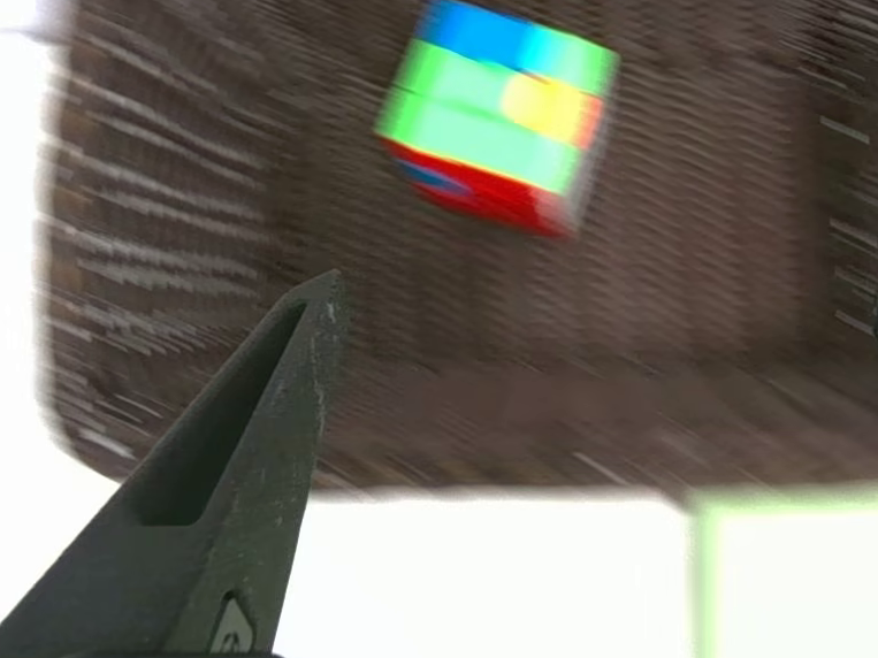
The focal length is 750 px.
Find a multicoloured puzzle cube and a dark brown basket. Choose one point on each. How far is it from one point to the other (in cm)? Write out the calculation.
Multicoloured puzzle cube: at (491, 124), depth: about 25.1 cm
Dark brown basket: at (646, 354), depth: about 29.8 cm
Offset across the image: about 9.9 cm
Depth offset = 29.8 - 25.1 = 4.7 cm
Distance = sqrt(offset across the image^2 + depth offset^2) = sqrt(9.9^2 + 4.7^2) = 11.0 cm
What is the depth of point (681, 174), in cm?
31.2
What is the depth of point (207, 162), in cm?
28.1
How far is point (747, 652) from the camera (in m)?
0.282
